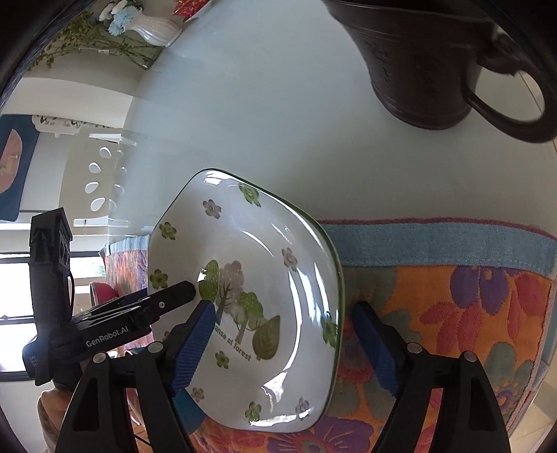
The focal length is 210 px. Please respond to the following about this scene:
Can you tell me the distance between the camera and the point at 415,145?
3.99 inches

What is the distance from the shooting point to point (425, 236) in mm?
98

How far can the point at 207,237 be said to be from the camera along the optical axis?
15.3 centimetres

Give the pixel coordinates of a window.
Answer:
(13, 289)

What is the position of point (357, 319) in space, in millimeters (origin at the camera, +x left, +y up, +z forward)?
(-42, -40, 105)

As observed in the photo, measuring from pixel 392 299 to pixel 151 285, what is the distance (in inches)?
7.30

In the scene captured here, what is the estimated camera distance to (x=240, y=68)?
17.0cm

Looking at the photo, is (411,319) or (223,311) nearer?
(411,319)

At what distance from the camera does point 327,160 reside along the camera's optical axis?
0.434 feet

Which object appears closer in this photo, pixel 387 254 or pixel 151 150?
pixel 387 254

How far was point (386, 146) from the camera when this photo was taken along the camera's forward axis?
11.2 centimetres

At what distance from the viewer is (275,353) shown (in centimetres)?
13.5

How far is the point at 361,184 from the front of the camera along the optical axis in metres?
0.121

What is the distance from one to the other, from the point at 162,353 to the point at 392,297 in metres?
0.116

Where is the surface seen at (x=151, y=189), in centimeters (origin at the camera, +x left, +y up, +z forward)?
(18.1, 7.8, 26.0)

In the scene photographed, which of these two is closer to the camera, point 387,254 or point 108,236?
point 387,254

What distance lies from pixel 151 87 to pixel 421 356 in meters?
0.593
